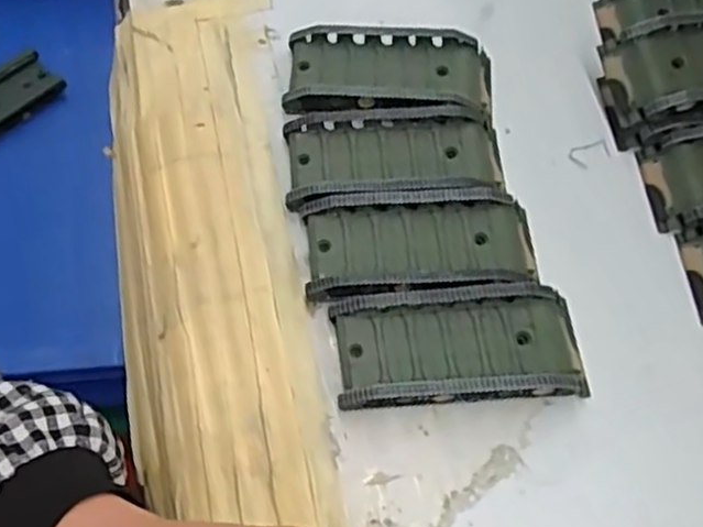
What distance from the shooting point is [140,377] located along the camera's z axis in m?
0.313

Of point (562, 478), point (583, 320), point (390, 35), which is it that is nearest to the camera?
point (562, 478)

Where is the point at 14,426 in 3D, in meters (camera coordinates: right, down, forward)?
(-0.118, 0.057, 0.258)

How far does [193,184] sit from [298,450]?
0.424 feet

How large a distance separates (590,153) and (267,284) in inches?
6.49

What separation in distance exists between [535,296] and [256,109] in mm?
157

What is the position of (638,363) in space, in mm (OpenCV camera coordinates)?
(115, 41, 339)

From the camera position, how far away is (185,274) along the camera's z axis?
330 mm

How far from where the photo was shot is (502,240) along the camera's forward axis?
345mm

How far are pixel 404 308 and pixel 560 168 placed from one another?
110mm

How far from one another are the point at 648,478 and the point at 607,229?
108mm

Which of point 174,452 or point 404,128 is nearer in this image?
point 174,452

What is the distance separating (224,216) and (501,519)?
166 mm

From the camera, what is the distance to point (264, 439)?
0.984 feet

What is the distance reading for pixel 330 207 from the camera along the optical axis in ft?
1.118

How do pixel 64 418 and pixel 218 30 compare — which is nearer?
pixel 64 418

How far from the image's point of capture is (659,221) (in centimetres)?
36.6

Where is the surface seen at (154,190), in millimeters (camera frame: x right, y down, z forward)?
(-90, -33, 348)

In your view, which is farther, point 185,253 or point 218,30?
point 218,30

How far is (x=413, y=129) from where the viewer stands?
0.363 metres

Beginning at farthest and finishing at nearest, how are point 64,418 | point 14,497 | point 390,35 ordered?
point 390,35 > point 64,418 > point 14,497

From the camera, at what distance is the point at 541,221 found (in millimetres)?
365

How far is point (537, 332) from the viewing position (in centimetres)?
32.6
